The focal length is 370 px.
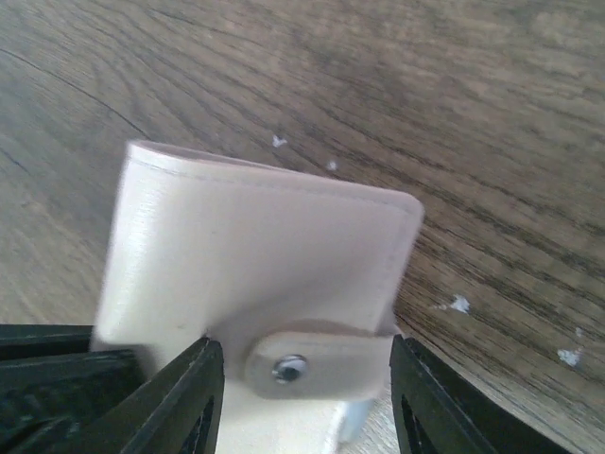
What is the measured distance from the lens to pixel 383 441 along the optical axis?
5.20 inches

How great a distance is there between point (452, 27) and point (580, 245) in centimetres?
8.4

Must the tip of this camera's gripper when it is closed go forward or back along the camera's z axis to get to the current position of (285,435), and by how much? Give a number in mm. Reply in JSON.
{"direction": "forward", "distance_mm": 21}

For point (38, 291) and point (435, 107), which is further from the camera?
point (38, 291)

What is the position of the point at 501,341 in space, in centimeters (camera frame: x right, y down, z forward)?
(6.5, 3.7, 11.8)

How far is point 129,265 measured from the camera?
0.260 ft

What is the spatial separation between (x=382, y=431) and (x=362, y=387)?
0.034 m

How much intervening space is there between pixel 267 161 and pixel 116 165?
0.096m

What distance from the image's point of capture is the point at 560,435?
110mm

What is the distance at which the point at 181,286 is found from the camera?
82 mm

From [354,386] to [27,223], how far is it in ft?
0.765

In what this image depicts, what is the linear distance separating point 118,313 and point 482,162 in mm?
117

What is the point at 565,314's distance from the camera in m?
0.111

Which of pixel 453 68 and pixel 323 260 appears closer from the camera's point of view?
pixel 323 260

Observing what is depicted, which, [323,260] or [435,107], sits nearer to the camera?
[323,260]

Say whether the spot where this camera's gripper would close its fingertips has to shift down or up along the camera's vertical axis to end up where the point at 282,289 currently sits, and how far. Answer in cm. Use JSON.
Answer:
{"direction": "up", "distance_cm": 1.9}

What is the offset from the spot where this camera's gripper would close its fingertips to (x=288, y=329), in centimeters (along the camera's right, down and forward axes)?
(-0.5, -0.7, 0.3)

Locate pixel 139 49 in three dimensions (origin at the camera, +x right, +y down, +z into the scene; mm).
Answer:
(-87, -96, 197)

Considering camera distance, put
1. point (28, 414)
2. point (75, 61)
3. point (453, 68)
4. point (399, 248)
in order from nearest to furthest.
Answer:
point (28, 414) → point (399, 248) → point (453, 68) → point (75, 61)

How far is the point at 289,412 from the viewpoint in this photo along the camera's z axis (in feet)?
0.366

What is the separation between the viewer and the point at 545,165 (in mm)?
115

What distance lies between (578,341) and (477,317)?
28 millimetres

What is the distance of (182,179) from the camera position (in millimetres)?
73

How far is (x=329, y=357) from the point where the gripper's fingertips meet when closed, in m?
0.010

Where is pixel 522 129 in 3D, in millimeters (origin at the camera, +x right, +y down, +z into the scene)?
(72, -32, 118)

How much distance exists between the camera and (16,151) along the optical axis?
24.4 cm

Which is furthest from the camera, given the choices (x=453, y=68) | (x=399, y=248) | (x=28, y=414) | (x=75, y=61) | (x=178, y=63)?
(x=75, y=61)
